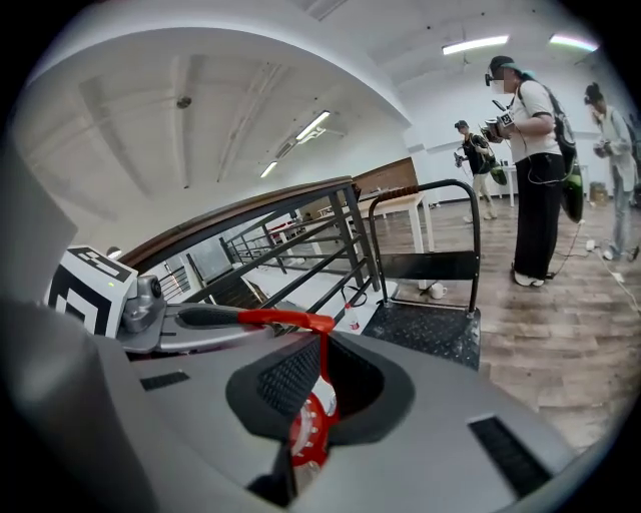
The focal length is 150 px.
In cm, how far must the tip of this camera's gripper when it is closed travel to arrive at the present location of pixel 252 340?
5.5

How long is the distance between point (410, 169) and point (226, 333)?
15.346 feet

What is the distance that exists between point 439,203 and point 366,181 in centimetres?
220.5

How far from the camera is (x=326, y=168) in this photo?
4890 millimetres

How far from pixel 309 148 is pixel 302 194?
5491mm

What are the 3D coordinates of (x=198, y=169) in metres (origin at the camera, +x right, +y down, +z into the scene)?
(-3.930, -2.779, 3.613)

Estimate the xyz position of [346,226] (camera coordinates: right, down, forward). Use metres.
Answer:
(0.173, -0.230, 1.120)

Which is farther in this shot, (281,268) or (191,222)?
(281,268)

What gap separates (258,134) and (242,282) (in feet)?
15.427

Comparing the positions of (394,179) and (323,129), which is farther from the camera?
(394,179)

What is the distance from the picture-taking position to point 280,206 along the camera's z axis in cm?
62.6

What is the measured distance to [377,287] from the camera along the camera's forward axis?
3.827 ft

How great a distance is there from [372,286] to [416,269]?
619 mm

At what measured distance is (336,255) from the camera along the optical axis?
2.820 feet

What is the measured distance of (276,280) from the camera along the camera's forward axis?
233.1cm

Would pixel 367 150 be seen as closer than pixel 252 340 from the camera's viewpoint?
No

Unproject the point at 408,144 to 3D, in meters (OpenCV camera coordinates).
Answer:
(2.052, -2.721, 2.880)

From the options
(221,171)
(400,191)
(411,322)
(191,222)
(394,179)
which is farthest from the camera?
(221,171)

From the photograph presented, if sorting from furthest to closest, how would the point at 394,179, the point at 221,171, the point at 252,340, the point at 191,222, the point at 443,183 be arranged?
the point at 221,171 > the point at 394,179 > the point at 443,183 > the point at 191,222 > the point at 252,340

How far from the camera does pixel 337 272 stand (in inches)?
57.39

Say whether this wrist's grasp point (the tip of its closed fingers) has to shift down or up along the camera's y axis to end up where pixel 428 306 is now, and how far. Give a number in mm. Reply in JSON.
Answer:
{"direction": "down", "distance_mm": 222}

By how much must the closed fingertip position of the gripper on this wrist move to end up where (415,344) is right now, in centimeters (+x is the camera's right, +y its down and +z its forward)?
(43.7, 35.2, 48.2)

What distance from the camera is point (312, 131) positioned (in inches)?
128.88

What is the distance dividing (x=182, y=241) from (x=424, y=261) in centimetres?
96.1

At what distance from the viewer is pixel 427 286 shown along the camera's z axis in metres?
1.058

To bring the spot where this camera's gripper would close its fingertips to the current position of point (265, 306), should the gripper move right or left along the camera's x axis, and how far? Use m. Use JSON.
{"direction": "left", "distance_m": 0.225}

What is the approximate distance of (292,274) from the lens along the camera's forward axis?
7.547 ft
